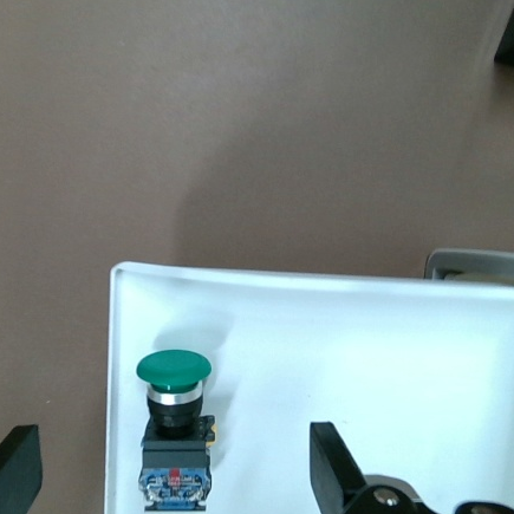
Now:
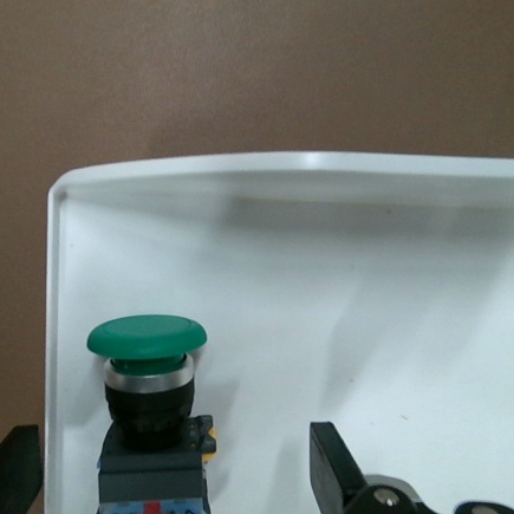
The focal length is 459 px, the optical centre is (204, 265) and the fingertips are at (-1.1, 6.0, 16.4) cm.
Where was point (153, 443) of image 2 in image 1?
[175, 433]
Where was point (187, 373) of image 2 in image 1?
[198, 391]
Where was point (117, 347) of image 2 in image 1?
[154, 376]
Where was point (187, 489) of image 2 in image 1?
[196, 462]
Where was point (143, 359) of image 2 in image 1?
[170, 385]
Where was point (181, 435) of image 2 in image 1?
[193, 429]
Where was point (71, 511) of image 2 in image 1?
[124, 471]
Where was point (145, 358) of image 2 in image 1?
[172, 384]
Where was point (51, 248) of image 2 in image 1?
[111, 302]
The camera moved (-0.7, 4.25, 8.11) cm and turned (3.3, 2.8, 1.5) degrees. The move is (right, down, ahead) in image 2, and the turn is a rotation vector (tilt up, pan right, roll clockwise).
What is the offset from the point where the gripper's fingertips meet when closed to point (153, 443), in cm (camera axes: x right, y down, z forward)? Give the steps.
Match in image 1: (175, 433)
Lens distortion: small, but the shift is too small to rely on once the turn is undone
Depth ≈ 14.6 cm
Right of the camera = (x − centre x) × depth ÷ focal length = (153 − 204) × 14.6 ÷ 459 = -1.6 cm
Down from the camera = (y − centre y) × depth ÷ focal length = (443 − 265) × 14.6 ÷ 459 = 5.7 cm
From the fingertips = (right, down, depth) − fingertips = (-1.6, 5.7, 14.6) − (-1.1, 6.0, 16.4) = (-0.5, -0.3, -1.8) cm
If I closed now, would that point be between the fingertips? yes
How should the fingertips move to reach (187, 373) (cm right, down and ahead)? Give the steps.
Match in image 1: (198, 391)
Lens distortion: small
Without the rotation = (198, 391) rotated by (-3.3, -2.8, -1.5) degrees = (179, 421)
Shift in y = 421 − 373 = 48 px
Pixels from centre = 421 − 265 = 156 px
Depth = (focal length × move down − pixels from centre × move ahead) ÷ shift = (459 × 4.25 − 156 × 8.11) ÷ 48 = (1950.75 − 1265.16) ÷ 48 = 685.59 ÷ 48 = 14.3 cm
Right of the camera = (x − centre x) × depth ÷ focal length = (187 − 204) × 14.3 ÷ 459 = -0.5 cm
Down from the camera = (y − centre y) × depth ÷ focal length = (373 − 265) × 14.3 ÷ 459 = 3.4 cm
From the fingertips = (right, down, depth) − fingertips = (-0.5, 3.4, 14.3) − (-1.1, 6.0, 16.4) = (0.6, -2.6, -2.1) cm
If I closed now, would that point be between the fingertips? no
